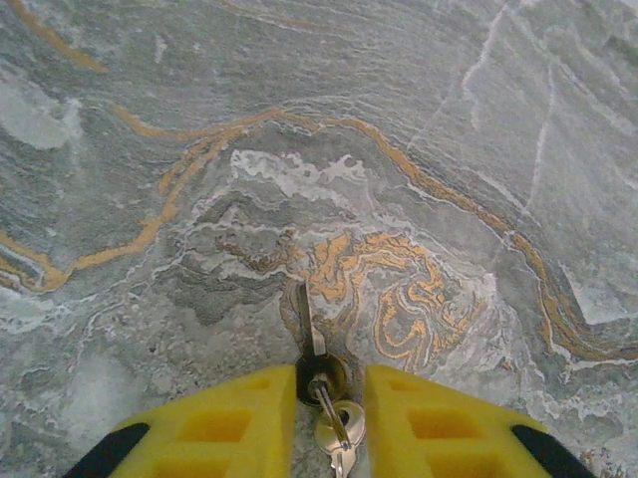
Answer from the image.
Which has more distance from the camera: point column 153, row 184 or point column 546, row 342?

Point column 546, row 342

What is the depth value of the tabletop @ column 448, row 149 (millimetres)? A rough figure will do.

Roughly 107 mm

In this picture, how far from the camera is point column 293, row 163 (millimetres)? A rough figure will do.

Roughly 98 mm

